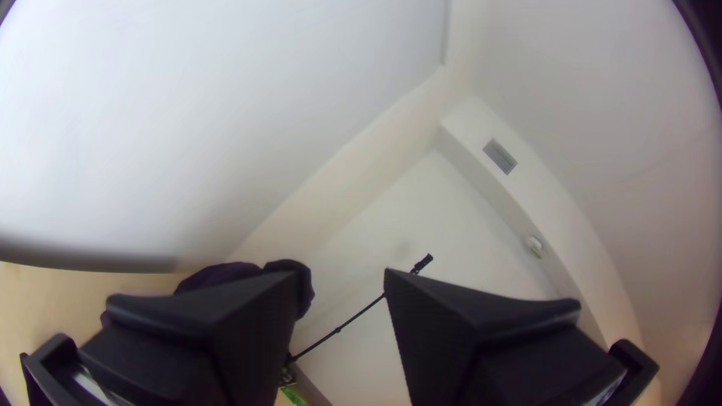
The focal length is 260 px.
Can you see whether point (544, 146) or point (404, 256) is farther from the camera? Point (404, 256).
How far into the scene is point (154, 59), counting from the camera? Around 0.293 m.
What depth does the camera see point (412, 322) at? Around 0.073 m.
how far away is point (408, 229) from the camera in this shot Around 1.881 m.
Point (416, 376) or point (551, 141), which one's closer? Point (416, 376).
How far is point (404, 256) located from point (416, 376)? Around 1.855 m.
